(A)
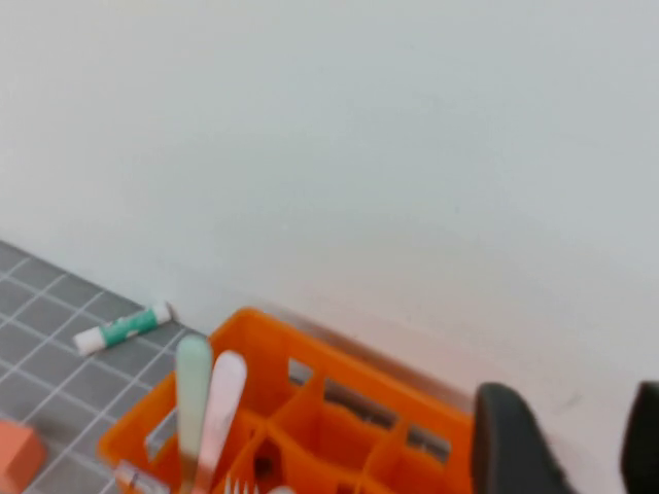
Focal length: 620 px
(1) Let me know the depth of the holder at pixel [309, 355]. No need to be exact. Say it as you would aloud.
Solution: forty-two centimetres
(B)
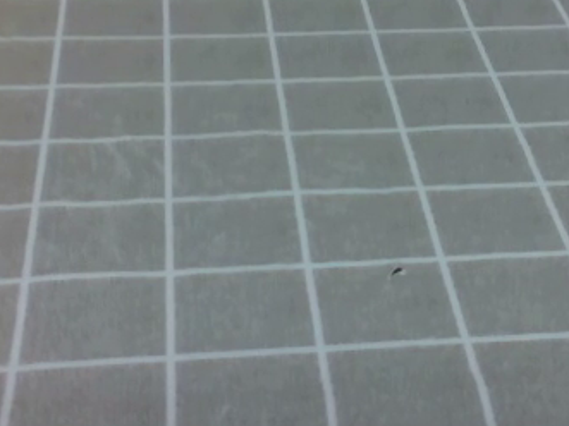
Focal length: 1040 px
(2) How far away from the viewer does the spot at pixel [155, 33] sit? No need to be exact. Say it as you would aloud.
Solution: fifty centimetres
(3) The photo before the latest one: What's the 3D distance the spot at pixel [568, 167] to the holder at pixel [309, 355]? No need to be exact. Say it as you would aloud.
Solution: twenty-one centimetres
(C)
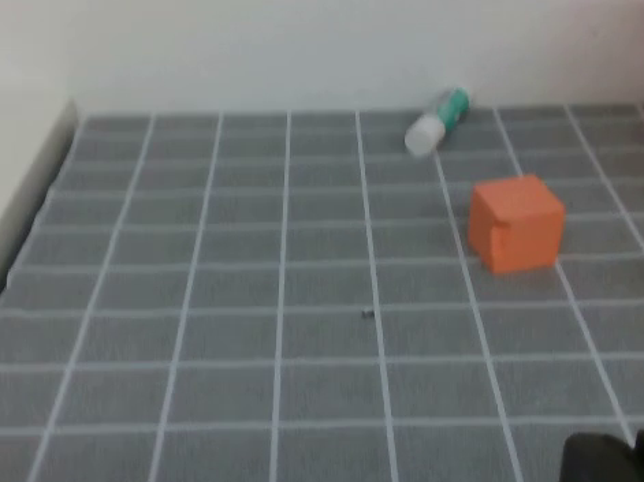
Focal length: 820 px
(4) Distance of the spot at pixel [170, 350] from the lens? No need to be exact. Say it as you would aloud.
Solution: thirty-nine centimetres
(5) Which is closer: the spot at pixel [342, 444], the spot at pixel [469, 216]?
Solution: the spot at pixel [342, 444]
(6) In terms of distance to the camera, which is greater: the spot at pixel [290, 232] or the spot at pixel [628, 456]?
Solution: the spot at pixel [290, 232]
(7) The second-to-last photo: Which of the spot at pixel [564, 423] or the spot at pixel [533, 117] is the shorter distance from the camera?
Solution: the spot at pixel [564, 423]
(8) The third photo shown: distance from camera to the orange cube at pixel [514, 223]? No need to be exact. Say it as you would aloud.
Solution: forty-three centimetres
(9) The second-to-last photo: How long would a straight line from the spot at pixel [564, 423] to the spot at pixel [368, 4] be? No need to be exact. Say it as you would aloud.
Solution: twenty-six centimetres
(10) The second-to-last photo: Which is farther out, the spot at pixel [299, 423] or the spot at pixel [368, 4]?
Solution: the spot at pixel [368, 4]
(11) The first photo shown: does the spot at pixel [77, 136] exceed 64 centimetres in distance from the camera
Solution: no
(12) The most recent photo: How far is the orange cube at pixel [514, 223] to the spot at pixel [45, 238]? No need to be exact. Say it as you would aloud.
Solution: twenty-six centimetres
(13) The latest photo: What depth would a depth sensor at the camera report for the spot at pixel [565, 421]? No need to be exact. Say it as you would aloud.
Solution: thirty-six centimetres
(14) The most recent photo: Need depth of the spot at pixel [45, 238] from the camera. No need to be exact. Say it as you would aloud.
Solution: forty-eight centimetres
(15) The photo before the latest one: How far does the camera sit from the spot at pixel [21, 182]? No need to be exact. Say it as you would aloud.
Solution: forty-one centimetres
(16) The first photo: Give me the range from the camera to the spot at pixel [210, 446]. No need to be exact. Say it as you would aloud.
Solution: thirty-seven centimetres
